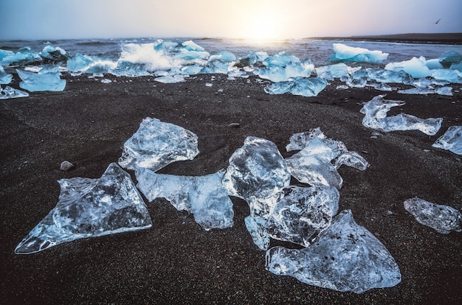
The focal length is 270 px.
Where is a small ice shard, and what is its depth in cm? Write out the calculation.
Location: (338, 258)
Endpoints: (266, 257), (395, 261)
Size in the image = √((395 - 266)² + (261 - 257)²) = 129 px
Actual size ≈ 37.5 cm
Depth = focal length × actual size / size in the image = 270 × 37.5 / 129 = 78.5 cm
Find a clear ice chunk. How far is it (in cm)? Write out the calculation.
Location: (90, 211)
Endpoints: (15, 250), (137, 191)
Size in the image = √((137 - 15)² + (250 - 191)²) = 136 px
Actual size ≈ 44.6 cm
Depth = focal length × actual size / size in the image = 270 × 44.6 / 136 = 88.5 cm
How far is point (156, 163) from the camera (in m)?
1.216
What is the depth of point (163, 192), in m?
1.027
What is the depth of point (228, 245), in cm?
86.8
